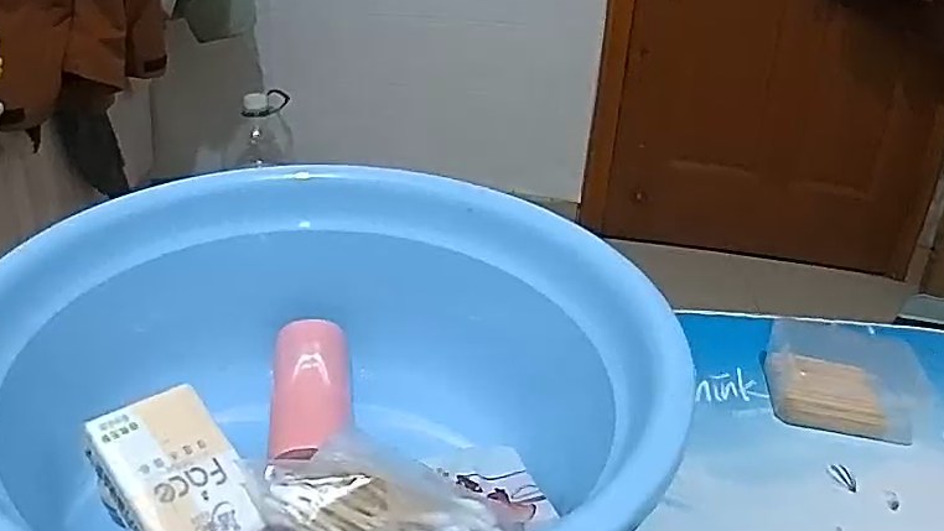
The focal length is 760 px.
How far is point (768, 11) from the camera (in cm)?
134.6
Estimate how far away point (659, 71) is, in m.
1.463
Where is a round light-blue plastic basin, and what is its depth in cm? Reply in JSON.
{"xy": [487, 316], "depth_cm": 33.3}
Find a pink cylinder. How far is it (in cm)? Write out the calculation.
Position in the image: (309, 371)
Edge pixels: (273, 388), (349, 388)
Size in pixels = 349 − 273 = 76 px
Physical size ≈ 3.3 cm
Distance from the camera = focal length × physical size ÷ size in pixels = 760 × 3.3 ÷ 76 = 33.0 cm
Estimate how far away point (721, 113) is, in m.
1.494
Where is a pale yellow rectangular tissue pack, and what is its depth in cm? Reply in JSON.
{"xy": [171, 473], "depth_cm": 25.2}
